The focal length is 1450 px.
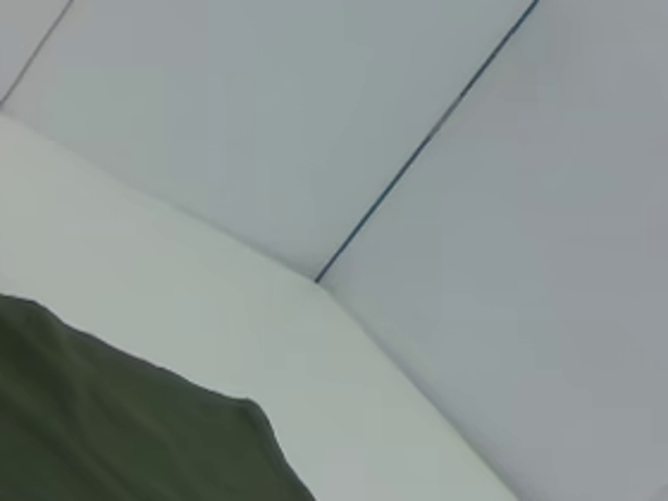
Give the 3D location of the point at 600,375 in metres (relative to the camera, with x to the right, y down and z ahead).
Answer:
(0.198, 0.095, 1.111)

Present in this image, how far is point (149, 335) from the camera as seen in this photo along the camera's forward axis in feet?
2.73

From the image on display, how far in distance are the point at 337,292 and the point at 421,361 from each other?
0.12m

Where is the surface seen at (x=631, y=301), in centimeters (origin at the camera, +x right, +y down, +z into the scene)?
(21.9, 3.9, 111.2)

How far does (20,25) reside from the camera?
3.318ft

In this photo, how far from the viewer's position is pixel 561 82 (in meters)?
1.21

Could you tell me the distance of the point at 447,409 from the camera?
1.19 m

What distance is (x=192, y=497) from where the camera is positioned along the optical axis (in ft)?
2.16

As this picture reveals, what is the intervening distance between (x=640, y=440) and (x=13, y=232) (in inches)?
19.61

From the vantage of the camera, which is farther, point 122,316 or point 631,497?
point 631,497

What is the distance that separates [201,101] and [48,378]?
50.5cm

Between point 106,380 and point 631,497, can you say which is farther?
point 631,497

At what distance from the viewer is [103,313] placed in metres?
0.81

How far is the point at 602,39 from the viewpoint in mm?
1196

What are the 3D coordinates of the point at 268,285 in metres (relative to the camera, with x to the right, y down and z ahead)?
(-0.052, 0.028, 1.164)

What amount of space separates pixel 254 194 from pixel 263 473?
1.595 ft

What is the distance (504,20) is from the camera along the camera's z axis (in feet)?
4.07

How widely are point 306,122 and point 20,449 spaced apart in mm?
655

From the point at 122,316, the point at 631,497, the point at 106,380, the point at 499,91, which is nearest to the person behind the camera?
the point at 106,380

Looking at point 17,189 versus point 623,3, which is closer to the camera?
point 17,189

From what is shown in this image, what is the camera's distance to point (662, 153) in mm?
1132

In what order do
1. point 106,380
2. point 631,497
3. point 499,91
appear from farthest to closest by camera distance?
1. point 499,91
2. point 631,497
3. point 106,380

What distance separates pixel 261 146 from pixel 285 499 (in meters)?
0.49
